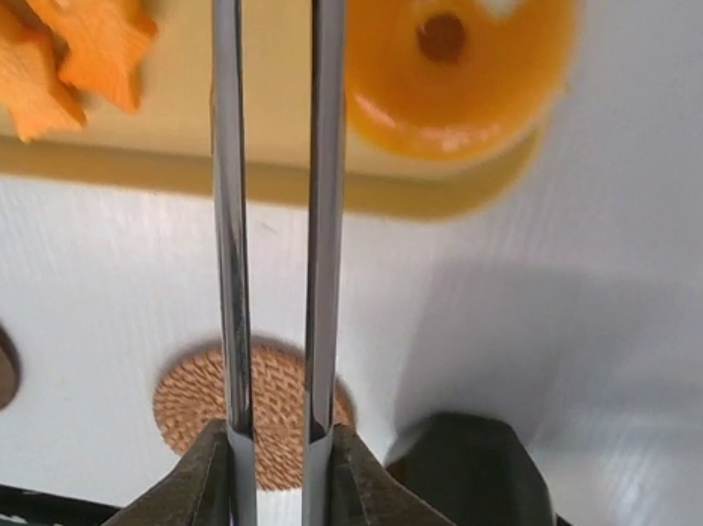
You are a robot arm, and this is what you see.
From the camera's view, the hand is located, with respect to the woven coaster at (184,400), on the right.
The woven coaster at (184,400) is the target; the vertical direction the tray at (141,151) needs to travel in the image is down.
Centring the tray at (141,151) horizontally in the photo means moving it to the right.
